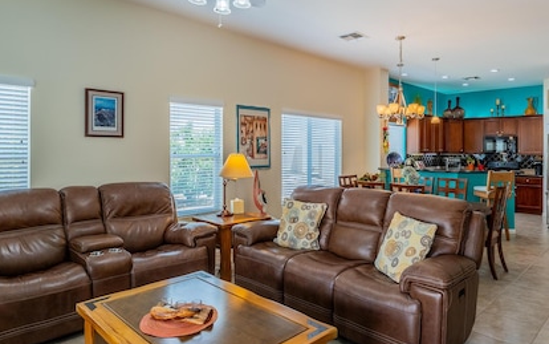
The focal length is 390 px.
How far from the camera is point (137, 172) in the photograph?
4.64m

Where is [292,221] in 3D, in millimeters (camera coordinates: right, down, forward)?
(183, 476, 3694)

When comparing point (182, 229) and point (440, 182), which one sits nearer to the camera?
point (182, 229)

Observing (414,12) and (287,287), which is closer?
(287,287)

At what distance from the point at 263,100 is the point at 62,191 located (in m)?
2.91

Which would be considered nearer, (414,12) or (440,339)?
(440,339)

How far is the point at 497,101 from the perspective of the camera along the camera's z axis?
9352mm

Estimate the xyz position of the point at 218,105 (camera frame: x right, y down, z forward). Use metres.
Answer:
(-0.71, -0.85, 5.29)

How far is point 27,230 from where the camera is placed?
11.4 feet

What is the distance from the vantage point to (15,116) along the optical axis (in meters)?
3.93

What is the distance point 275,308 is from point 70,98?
3.23 metres

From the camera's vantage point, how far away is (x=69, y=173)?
4.18 m

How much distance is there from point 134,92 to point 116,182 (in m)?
1.03

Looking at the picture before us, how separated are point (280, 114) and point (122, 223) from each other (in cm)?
291

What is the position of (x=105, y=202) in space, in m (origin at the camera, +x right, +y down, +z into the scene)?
(-1.62, 0.31, 3.97)

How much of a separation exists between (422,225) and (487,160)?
8.17 metres

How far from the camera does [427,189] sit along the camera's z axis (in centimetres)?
580

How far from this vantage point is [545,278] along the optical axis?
406 centimetres

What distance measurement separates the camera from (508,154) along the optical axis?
916 centimetres

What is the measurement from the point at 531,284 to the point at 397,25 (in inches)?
136

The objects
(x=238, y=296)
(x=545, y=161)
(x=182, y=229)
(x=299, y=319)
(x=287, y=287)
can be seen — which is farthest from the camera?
(x=545, y=161)

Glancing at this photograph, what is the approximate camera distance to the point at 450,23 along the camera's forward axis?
478 centimetres

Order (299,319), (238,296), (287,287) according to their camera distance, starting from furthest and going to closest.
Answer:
(287,287), (238,296), (299,319)
